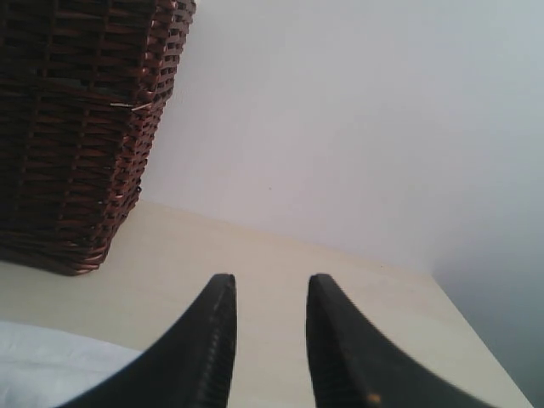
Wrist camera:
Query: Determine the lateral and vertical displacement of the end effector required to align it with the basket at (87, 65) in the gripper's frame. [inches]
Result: 6.4 in left, then 1.6 in up
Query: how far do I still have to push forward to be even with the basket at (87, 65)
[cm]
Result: 30.0 cm
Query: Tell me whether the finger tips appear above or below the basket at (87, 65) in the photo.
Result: below
